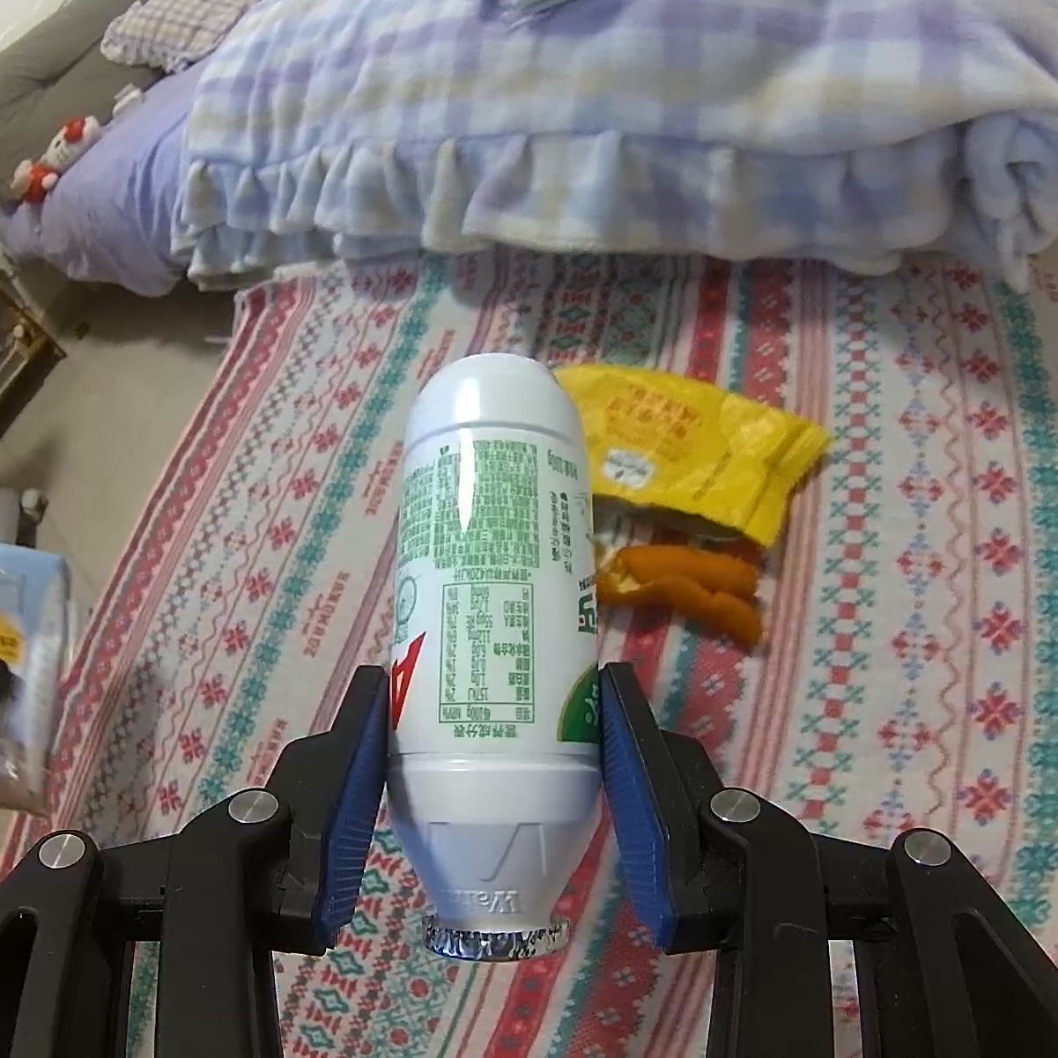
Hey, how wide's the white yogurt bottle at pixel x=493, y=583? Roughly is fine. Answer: Approx. 37 mm.
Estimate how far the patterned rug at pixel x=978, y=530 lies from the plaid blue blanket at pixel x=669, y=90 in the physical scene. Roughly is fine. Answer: Approx. 215 mm.
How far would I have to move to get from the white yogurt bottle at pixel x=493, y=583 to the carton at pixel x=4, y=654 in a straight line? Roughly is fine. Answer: Approx. 258 mm.
